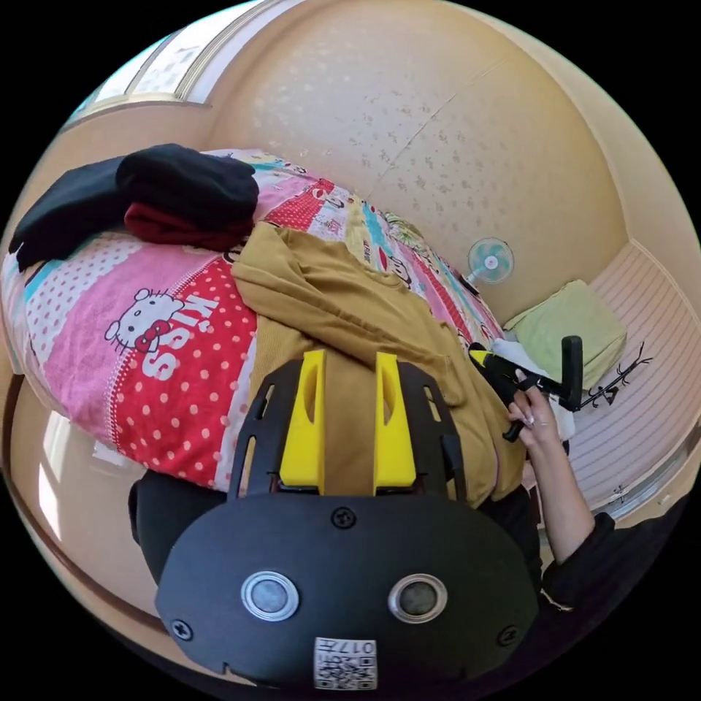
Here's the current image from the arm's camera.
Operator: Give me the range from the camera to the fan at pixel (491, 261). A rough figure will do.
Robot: 54 in.
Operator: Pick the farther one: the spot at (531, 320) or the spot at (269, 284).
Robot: The spot at (531, 320).
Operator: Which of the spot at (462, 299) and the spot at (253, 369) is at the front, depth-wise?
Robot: The spot at (253, 369).
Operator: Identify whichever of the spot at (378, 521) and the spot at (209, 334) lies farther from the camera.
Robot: The spot at (209, 334).
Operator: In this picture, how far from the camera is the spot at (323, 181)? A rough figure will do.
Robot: 44 in.
